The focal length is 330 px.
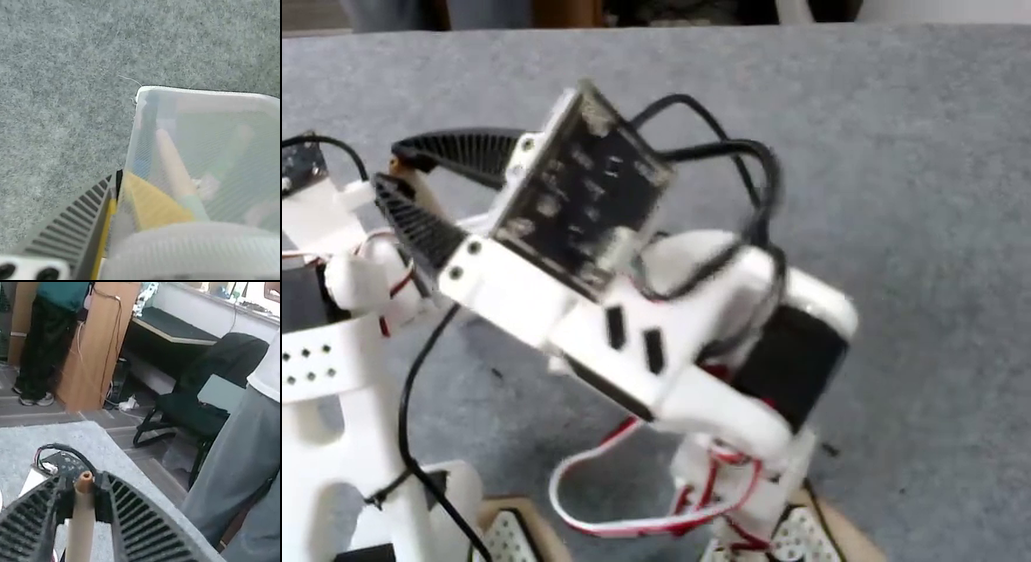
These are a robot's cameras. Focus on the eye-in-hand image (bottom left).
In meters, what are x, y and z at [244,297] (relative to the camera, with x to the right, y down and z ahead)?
(0.610, -0.734, 2.065)

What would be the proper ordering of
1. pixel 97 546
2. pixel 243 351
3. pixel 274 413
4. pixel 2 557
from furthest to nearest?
1. pixel 243 351
2. pixel 274 413
3. pixel 97 546
4. pixel 2 557

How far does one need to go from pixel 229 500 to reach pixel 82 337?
128.6 cm

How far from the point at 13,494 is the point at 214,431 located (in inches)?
46.03

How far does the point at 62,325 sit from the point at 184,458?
38.70 inches

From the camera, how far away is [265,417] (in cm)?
76.8

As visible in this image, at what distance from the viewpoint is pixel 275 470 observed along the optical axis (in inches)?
32.42

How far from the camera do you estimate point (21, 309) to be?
2169mm

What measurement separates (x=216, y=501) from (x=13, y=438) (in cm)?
54.3

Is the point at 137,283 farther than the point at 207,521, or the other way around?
the point at 137,283

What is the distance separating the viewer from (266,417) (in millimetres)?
767

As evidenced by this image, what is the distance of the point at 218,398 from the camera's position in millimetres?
1689

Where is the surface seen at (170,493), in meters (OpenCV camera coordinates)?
(0.148, 0.352, 1.668)

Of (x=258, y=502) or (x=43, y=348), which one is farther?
(x=43, y=348)

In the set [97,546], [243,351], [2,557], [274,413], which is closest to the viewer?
[2,557]

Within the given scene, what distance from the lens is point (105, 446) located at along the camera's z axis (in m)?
0.746

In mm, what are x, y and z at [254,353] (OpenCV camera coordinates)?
(542, -332, 1686)

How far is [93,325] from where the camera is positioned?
181.7 cm

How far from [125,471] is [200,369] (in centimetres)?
118.1

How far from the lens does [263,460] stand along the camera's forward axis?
80.6 centimetres

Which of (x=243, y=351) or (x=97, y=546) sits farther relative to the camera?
(x=243, y=351)

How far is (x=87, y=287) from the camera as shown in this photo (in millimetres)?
1754

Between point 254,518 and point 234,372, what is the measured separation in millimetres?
976
